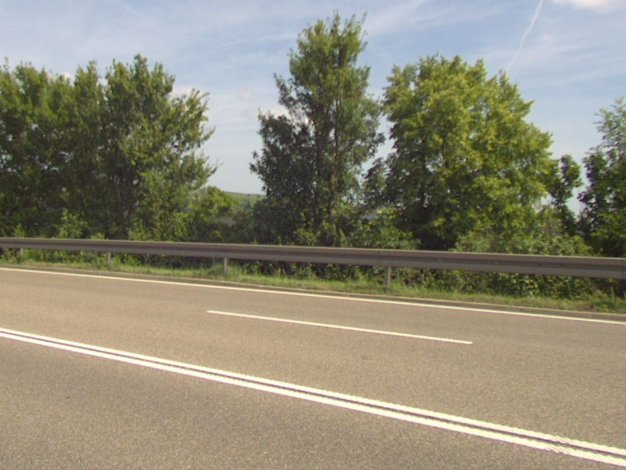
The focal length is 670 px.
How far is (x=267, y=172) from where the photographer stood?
18.0 metres

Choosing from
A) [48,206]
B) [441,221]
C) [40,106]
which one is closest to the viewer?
[441,221]

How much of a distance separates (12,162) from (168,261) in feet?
31.0

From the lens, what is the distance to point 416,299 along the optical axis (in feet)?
40.4

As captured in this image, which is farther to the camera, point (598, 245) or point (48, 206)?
point (48, 206)

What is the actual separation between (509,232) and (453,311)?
6.57m

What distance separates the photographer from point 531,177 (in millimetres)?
17618

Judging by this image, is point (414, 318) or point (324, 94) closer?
point (414, 318)

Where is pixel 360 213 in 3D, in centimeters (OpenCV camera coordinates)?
(114, -53, 1720)

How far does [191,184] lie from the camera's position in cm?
2309

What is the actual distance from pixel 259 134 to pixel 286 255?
472cm

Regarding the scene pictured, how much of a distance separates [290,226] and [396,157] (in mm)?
4550

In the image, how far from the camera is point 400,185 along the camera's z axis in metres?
17.4

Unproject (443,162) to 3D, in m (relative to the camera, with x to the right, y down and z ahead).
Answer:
(3.02, -1.67, 16.55)

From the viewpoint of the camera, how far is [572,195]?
15795mm

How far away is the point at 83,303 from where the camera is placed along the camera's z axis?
36.8 ft

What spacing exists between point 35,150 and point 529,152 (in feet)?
54.6

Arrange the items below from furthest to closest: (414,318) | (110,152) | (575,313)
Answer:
1. (110,152)
2. (575,313)
3. (414,318)

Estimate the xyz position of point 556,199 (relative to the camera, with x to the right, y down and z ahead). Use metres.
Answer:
(5.19, -0.77, 15.66)

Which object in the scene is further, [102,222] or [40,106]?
[40,106]

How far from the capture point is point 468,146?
1572 cm

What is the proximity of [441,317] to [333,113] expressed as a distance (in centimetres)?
752

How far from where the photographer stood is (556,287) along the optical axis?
1392cm
